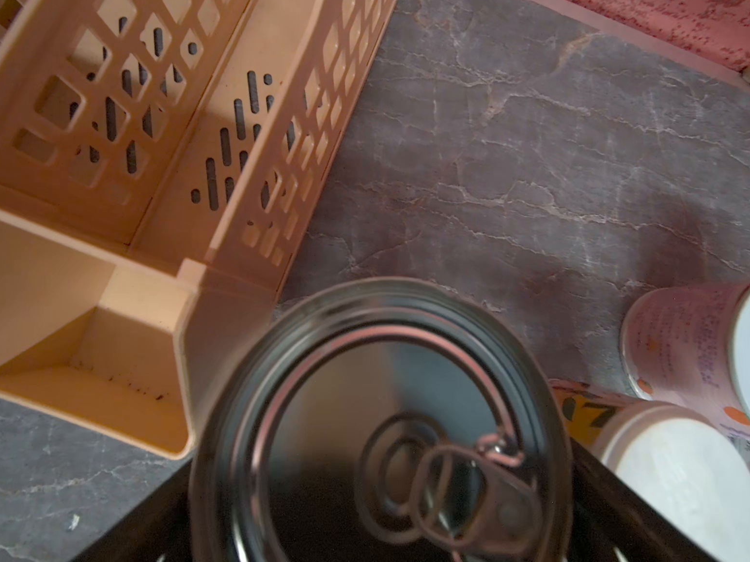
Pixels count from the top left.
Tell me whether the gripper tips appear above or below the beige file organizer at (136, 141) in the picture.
below

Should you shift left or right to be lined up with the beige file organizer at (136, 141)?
left

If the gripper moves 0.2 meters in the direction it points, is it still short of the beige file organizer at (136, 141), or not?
no

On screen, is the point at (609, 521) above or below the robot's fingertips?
below

